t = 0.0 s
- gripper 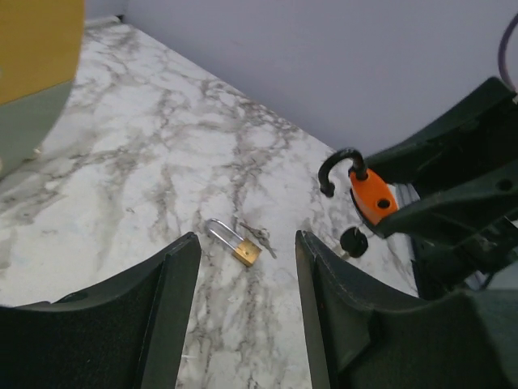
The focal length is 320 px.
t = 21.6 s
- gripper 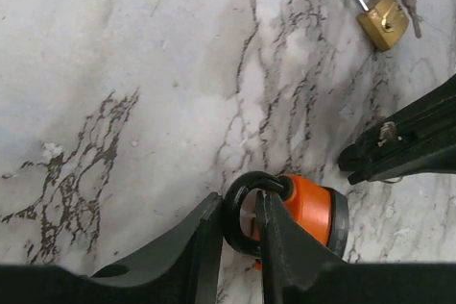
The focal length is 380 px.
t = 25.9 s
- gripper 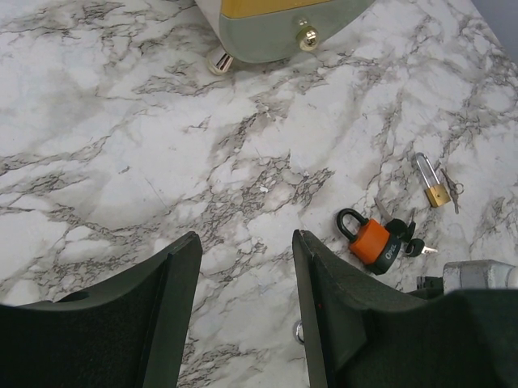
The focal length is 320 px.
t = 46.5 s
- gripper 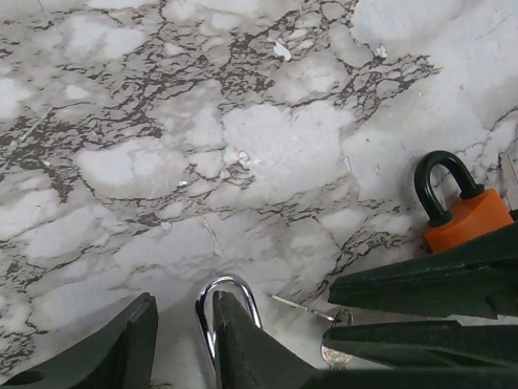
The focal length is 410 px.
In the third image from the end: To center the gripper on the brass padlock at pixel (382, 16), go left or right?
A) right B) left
A

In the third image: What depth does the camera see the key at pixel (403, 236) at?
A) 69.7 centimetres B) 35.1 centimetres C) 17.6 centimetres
B

